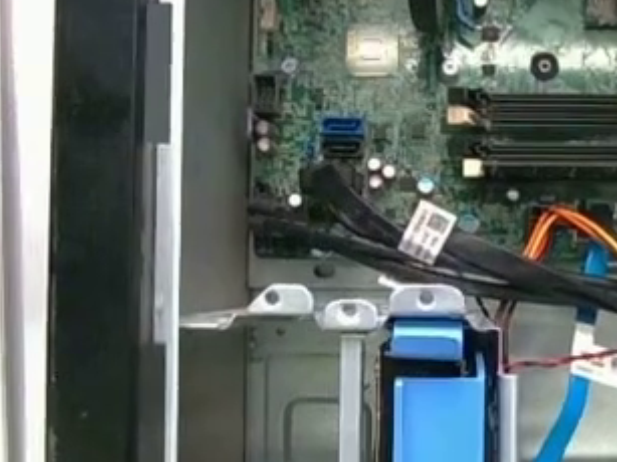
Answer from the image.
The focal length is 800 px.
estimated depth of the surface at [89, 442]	18 cm
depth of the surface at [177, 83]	19 cm
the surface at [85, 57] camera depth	19 cm
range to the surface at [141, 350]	18 cm
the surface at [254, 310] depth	19 cm
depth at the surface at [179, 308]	19 cm
